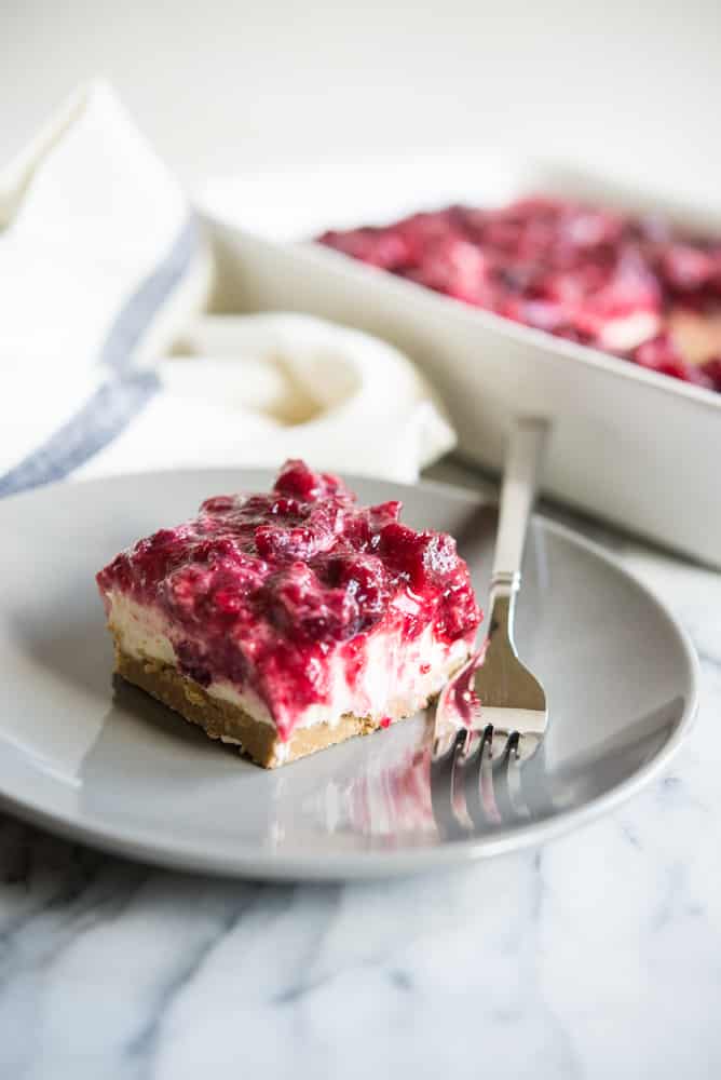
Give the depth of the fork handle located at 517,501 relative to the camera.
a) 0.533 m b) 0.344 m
a
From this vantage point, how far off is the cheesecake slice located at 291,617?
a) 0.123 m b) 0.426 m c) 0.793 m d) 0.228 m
b
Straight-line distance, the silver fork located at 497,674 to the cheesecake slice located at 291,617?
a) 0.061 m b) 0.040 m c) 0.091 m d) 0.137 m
a
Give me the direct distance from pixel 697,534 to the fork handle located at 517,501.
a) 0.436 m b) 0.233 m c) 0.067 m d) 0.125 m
c
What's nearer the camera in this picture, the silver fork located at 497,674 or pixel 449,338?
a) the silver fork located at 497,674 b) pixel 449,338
a
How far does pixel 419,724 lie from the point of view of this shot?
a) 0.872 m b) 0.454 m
b
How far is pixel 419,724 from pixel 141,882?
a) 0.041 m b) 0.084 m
b
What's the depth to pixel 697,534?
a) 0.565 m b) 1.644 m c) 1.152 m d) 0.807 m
a
